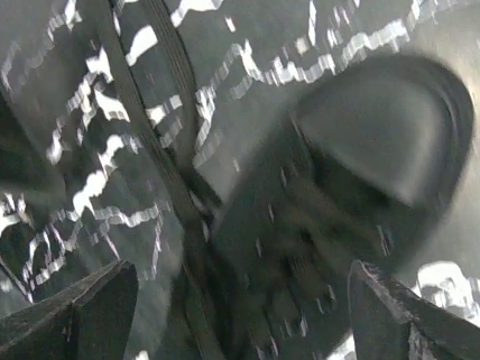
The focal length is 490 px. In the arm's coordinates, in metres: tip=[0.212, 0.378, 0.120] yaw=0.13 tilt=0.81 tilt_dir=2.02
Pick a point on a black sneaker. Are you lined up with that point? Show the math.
Black sneaker: pixel (341, 196)
Going straight down, the gripper lands at: (286, 241)
Gap right in the picture ≈ 0.023 m
Gap up in the picture ≈ 0.018 m
Picture right, in the arm's axes = (cos(yaw), sin(yaw)) = (cos(0.13), sin(0.13)) = (0.992, 0.130)
Picture up, in the arm's axes = (-sin(yaw), cos(yaw)) = (-0.130, 0.992)
Move = gap right × picture right + gap up × picture up = 0.023 × (0.992, 0.130) + 0.018 × (-0.130, 0.992) = (0.020, 0.021) m
Goal = tip + move = (0.212, 0.378) + (0.020, 0.021) = (0.232, 0.399) m
Length of the move = √(0.020² + 0.021²) = 0.029 m
Lined up (within 0.02 m)? 0.029 ≥ 0.02, so no
